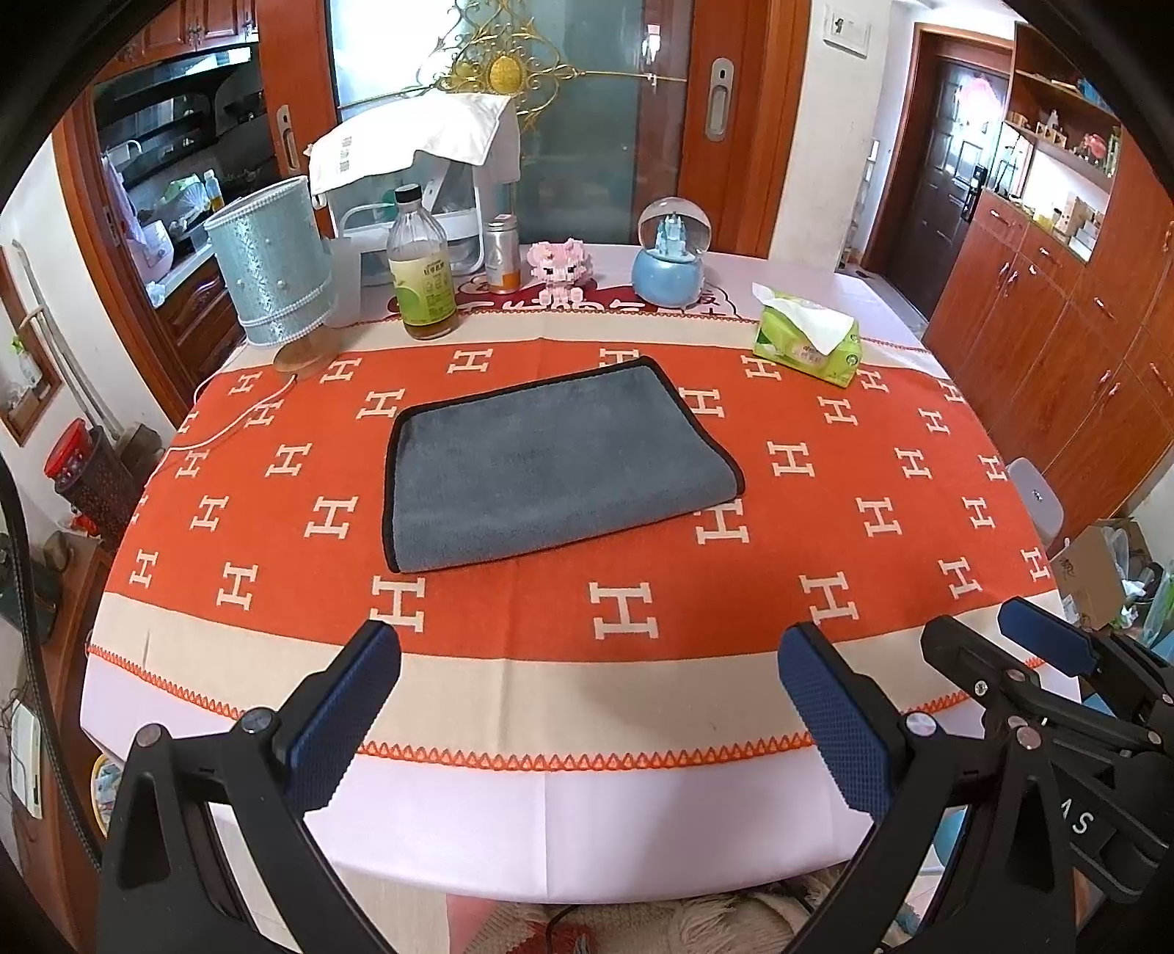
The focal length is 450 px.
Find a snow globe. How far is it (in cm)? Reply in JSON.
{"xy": [674, 230], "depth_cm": 51.4}
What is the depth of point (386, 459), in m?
0.39
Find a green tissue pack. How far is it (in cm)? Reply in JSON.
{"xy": [780, 343], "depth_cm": 48.7}
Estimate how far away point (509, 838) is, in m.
0.23
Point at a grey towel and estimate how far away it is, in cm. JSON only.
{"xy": [596, 452], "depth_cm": 40.3}
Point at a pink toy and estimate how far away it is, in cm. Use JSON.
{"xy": [564, 266], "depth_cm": 54.9}
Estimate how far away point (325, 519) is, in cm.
36.8
